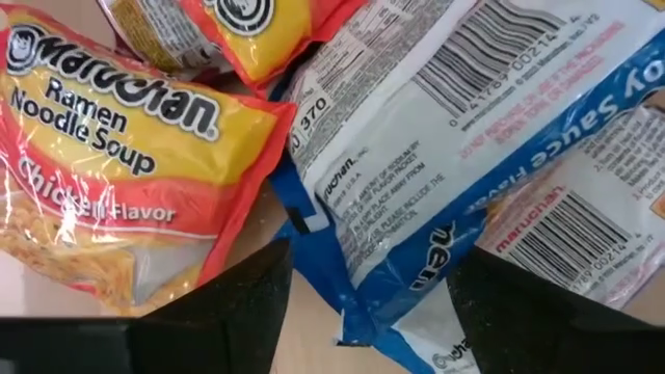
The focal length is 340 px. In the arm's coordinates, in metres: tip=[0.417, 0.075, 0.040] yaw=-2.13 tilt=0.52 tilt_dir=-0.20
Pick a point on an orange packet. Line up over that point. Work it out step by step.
Orange packet: pixel (115, 177)
Where the gripper would land: (366, 248)
Gap right in the image ≈ -0.095 m
Gap up in the image ≈ 0.027 m
Image right, in the arm's axes = (cos(yaw), sin(yaw)) = (cos(-2.13), sin(-2.13)) = (-0.531, -0.848)
Image up, in the arm's axes = (-sin(yaw), cos(yaw)) = (0.848, -0.531)
Move = gap right * image right + gap up * image up = -0.095 * (-0.531, -0.848) + 0.027 * (0.848, -0.531) = (0.073, 0.066) m
Target = tip + move = (0.417, 0.075) + (0.073, 0.066) = (0.490, 0.141) m
Length of the move = sqrt(0.073^2 + 0.066^2) = 0.098 m
Lined up already (within 0.02 m)? 0.098 >= 0.02, so no
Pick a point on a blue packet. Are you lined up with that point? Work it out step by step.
Blue packet: pixel (364, 291)
Where the gripper would land: (366, 248)
Gap right in the image ≈ 0.000 m
Gap up in the image ≈ -0.012 m
Image right, in the arm's axes = (cos(yaw), sin(yaw)) = (cos(-2.13), sin(-2.13)) = (-0.531, -0.848)
Image up, in the arm's axes = (-sin(yaw), cos(yaw)) = (0.848, -0.531)
Move = gap right * image right + gap up * image up = 0.000 * (-0.531, -0.848) + (-0.012) * (0.848, -0.531) = (-0.010, 0.006) m
Target = tip + move = (0.417, 0.075) + (-0.010, 0.006) = (0.407, 0.081) m
Length of the move = sqrt((-0.010)^2 + 0.006^2) = 0.012 m
Lined up (within 0.02 m)? 0.012 < 0.02, so yes
